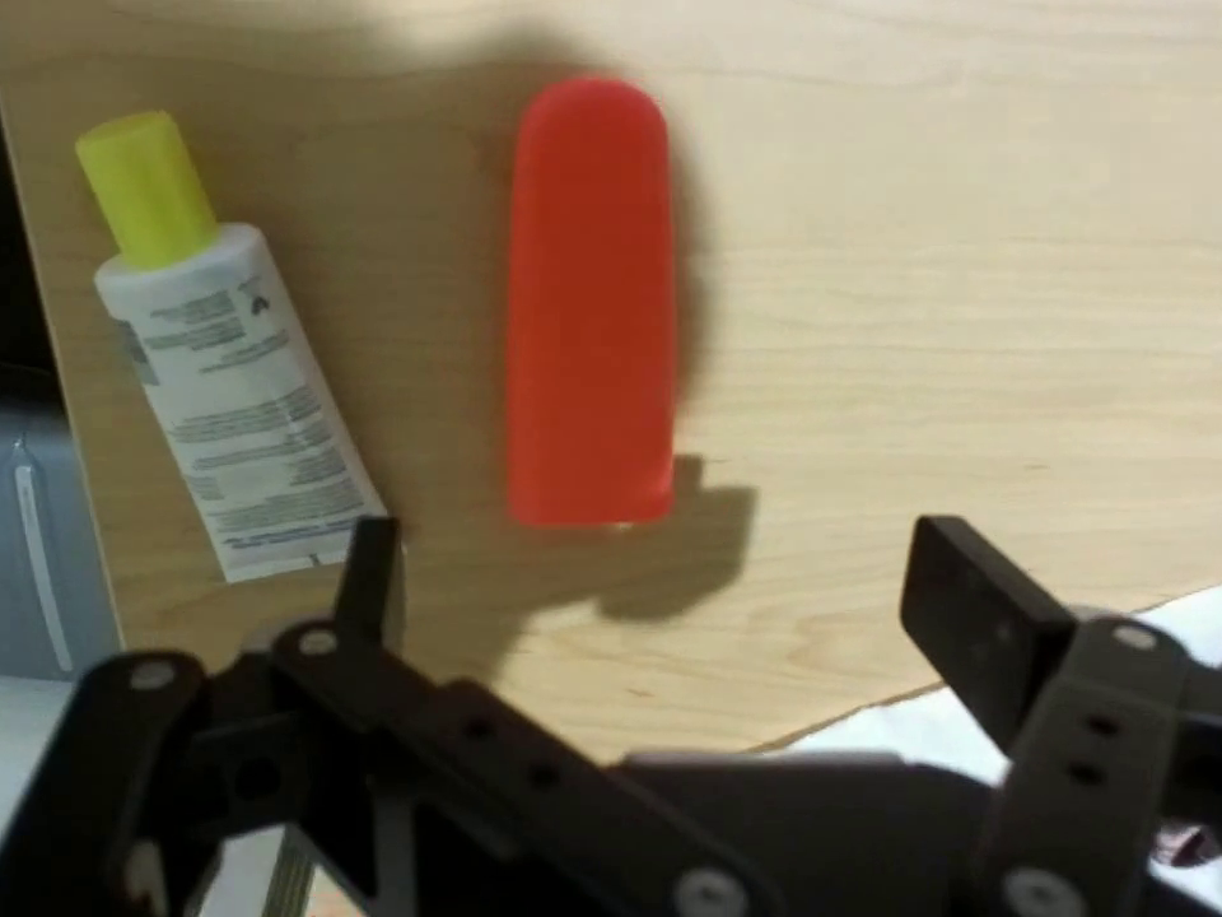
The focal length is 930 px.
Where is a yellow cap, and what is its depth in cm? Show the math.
Location: (152, 191)
Endpoints: (102, 209), (194, 169)
Size in pixels = sqrt((194 - 102)^2 + (209 - 169)^2) = 100 px
Physical size: about 2.1 cm
Distance = focal length * physical size / size in pixels = 930 * 2.1 / 100 = 19.5 cm
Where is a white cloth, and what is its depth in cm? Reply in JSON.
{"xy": [892, 731], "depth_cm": 29.1}
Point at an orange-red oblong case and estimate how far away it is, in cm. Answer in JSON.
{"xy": [593, 306], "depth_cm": 20.2}
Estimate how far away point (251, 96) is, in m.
0.21
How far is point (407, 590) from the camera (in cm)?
27.4
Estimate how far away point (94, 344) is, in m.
0.24
